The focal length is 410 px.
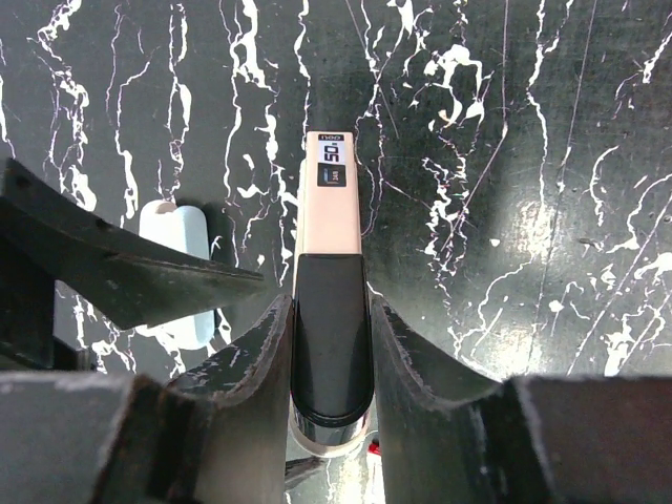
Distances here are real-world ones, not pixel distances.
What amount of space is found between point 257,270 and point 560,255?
19.3 cm

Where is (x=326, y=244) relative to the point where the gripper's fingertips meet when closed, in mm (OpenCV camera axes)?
(-4, -24, 15)

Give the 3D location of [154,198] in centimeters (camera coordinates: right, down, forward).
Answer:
(-14.2, -4.4, 31.4)

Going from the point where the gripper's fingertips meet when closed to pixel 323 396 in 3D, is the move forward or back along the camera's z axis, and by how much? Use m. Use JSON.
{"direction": "back", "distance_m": 0.020}

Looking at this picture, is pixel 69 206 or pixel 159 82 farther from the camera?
pixel 159 82

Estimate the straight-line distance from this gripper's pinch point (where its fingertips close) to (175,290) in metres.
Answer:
0.087

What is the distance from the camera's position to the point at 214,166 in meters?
0.290

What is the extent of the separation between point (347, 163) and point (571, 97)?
0.121 meters

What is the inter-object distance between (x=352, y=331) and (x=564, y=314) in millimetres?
150

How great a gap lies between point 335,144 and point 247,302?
0.493 feet

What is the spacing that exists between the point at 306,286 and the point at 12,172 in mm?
108

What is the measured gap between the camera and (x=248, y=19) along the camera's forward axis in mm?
259

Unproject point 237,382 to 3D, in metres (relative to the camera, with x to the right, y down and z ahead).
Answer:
(-0.019, 0.023, 0.075)

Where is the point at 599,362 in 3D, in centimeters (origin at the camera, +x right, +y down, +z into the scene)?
(14.5, 5.9, 22.8)

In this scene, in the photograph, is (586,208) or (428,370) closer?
(428,370)

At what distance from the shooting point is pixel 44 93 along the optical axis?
13.11 inches

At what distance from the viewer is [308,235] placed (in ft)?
0.544

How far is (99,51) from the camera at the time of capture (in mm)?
305

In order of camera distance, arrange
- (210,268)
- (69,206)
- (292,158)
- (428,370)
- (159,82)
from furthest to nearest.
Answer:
1. (159,82)
2. (292,158)
3. (210,268)
4. (69,206)
5. (428,370)

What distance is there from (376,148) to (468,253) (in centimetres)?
8.3

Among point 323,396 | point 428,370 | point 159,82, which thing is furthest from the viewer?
point 159,82

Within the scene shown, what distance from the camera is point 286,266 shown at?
28.6 centimetres

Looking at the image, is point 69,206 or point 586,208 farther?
point 586,208

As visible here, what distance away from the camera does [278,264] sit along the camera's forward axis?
28.7 cm

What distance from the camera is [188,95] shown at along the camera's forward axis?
28.6cm

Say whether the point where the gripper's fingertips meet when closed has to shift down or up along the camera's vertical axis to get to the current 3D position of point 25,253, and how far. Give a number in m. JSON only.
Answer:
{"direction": "up", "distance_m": 0.020}

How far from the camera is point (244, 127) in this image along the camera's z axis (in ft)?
0.904
